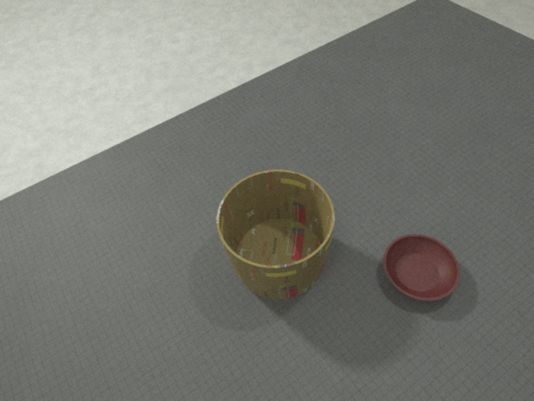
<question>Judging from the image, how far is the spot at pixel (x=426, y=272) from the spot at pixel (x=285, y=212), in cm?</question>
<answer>Approx. 17.7 centimeters</answer>
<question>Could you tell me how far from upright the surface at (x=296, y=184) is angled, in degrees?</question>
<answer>Approx. 2°</answer>
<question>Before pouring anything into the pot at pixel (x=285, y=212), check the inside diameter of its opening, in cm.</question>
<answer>Approx. 11.6 centimeters</answer>
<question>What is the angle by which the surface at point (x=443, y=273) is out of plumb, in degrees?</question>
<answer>Approx. 53°</answer>
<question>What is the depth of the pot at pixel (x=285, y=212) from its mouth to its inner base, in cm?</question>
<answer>Approx. 8.7 centimeters</answer>
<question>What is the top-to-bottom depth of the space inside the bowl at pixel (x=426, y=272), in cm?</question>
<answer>Approx. 1.6 centimeters</answer>
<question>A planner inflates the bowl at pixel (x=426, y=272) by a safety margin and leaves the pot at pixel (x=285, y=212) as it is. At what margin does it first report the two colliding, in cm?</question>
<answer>Approx. 6.1 centimeters</answer>
